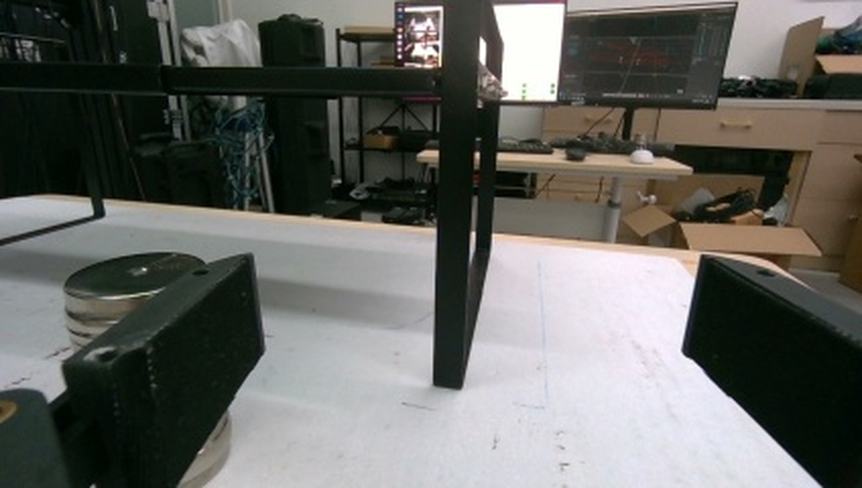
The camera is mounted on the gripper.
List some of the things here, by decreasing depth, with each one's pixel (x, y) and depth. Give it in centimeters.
black speaker: [299, 161]; 244.2 cm
blue rope bundle: [240, 137]; 224.9 cm
open cardboard box: [799, 62]; 221.2 cm
wooden drawer cabinet: [722, 127]; 213.2 cm
open cardboard box: [653, 224]; 204.4 cm
computer monitor: [531, 31]; 151.4 cm
computer monitor: [671, 55]; 144.8 cm
white computer mouse: [641, 157]; 126.9 cm
wooden desk: [617, 167]; 124.5 cm
wooden desk: [580, 375]; 23.2 cm
black metal frame: [466, 112]; 17.6 cm
silver metal cylinder: [98, 295]; 12.8 cm

